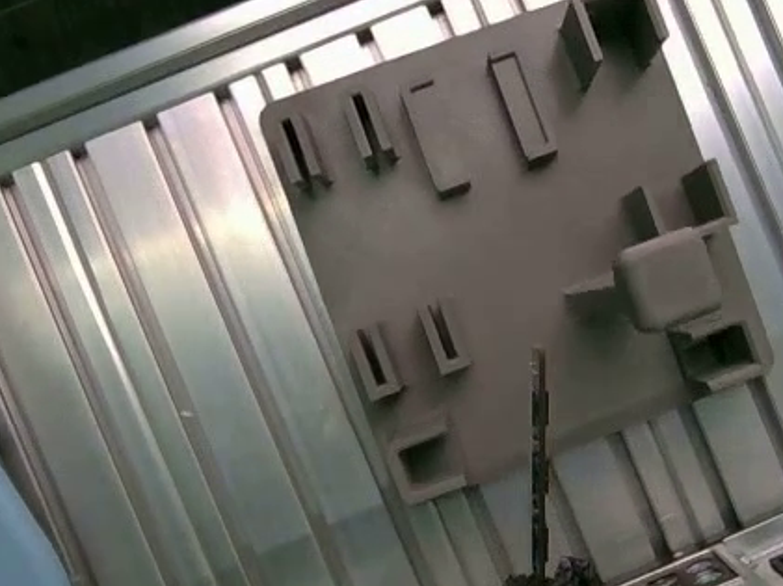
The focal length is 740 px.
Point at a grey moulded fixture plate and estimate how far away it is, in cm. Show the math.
Position in the image: (504, 188)
Edge pixels: (449, 42), (595, 436)
Span in the image = sqrt((595 - 449)^2 + (436 - 42)^2) = 420 px
Actual span ≈ 21.5 cm
Depth = focal length * actual span / span in the image = 740 * 21.5 / 420 = 37.9 cm
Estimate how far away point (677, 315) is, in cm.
23.9
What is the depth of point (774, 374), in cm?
38.7
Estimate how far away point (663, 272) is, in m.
0.24
